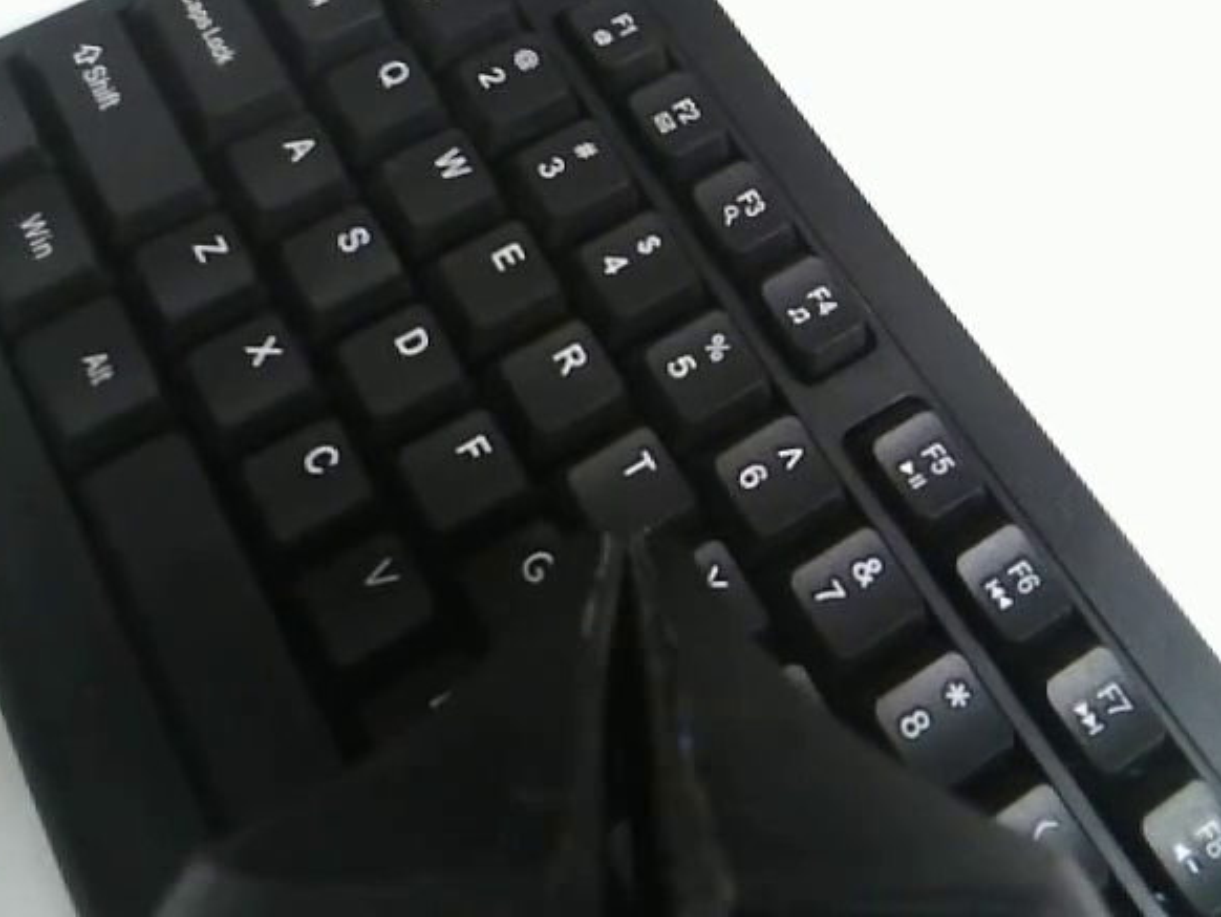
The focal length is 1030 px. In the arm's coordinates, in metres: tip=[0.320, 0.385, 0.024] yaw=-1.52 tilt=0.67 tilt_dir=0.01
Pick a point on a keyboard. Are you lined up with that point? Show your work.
Keyboard: pixel (393, 246)
Spot straight below the gripper: (613, 667)
Offset right in the image ≈ -0.033 m
Offset up in the image ≈ 0.061 m
Image right, in the arm's axes = (cos(yaw), sin(yaw)) = (cos(-1.52), sin(-1.52)) = (0.051, -0.999)
Image up, in the arm's axes = (-sin(yaw), cos(yaw)) = (0.999, 0.051)
Move = offset right × image right + offset up × image up = -0.033 × (0.051, -0.999) + 0.061 × (0.999, 0.051) = (0.059, 0.036) m
Goal = tip + move = (0.320, 0.385) + (0.059, 0.036) = (0.379, 0.421) m
Distance to move = √(0.059² + 0.036²) = 0.069 m
Lined up (within 0.02 m)? 0.069 ≥ 0.02, so no
